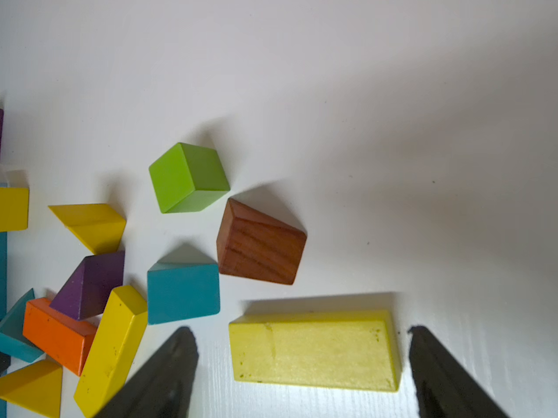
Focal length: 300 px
Question: Relative to my fingertips, how far to the side is the green cube at pixel (187,175)? [cm] Round it. Reply in plain English.
Answer: It comes to 6 cm to the left.

Question: Does the yellow bar at pixel (324,350) appear on the left or right relative to the tool tip? Reply in plain English.
Answer: Right, I think.

Question: How far does the hand have to reach forward to get level with the green cube at pixel (187,175)? [cm] Round it. Reply in plain English.
Answer: Roughly 9 cm.

Question: if the hand moves 7 cm straight ahead, does it still fall short of the yellow bar at pixel (324,350)
Answer: no

